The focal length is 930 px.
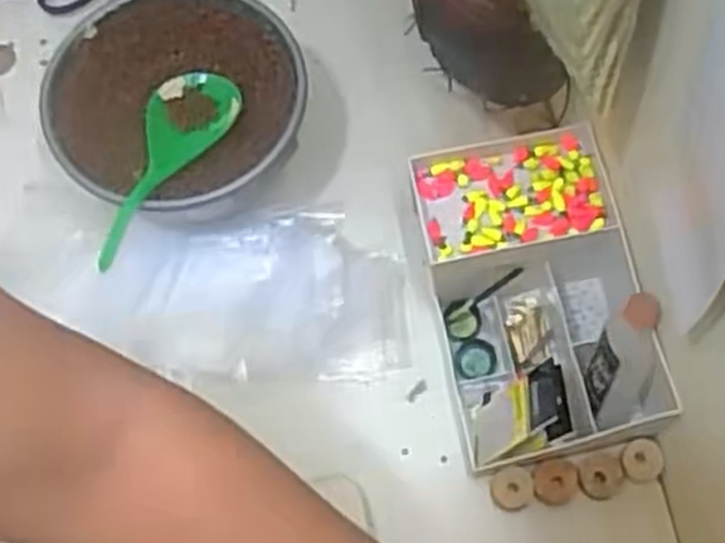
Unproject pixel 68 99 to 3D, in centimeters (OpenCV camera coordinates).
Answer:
(-23.0, -13.6, 75.7)

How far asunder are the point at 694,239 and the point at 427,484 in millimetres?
273

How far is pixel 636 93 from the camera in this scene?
56.4cm

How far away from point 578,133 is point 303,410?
300 millimetres

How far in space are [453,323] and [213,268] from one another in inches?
7.73

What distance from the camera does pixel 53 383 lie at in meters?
0.397

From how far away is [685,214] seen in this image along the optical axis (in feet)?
2.161

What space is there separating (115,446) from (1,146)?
0.525 meters

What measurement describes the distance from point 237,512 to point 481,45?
0.492m

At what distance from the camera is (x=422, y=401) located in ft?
2.370

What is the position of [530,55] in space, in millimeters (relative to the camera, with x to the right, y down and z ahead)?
(144, -186, 782)

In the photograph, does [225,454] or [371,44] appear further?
[371,44]

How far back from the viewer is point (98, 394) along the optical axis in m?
0.412

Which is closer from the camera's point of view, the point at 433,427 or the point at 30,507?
the point at 30,507

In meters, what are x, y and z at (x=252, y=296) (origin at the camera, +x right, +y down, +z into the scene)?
(-0.087, 0.019, 0.751)

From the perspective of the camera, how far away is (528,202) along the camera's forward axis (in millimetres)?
687

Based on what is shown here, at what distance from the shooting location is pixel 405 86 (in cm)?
87.0

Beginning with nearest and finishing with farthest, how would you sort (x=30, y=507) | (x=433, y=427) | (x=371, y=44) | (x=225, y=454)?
(x=30, y=507)
(x=225, y=454)
(x=433, y=427)
(x=371, y=44)

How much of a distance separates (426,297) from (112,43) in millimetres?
323

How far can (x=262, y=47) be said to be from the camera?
30.10 inches

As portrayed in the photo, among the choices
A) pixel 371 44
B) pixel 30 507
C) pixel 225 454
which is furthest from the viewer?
pixel 371 44

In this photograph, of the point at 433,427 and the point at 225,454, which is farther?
the point at 433,427

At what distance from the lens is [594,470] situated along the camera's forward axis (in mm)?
673
